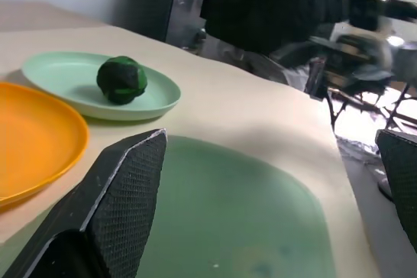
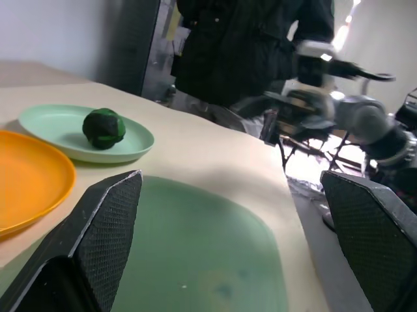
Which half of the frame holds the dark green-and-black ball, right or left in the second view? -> left
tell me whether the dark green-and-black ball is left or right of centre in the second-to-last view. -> left
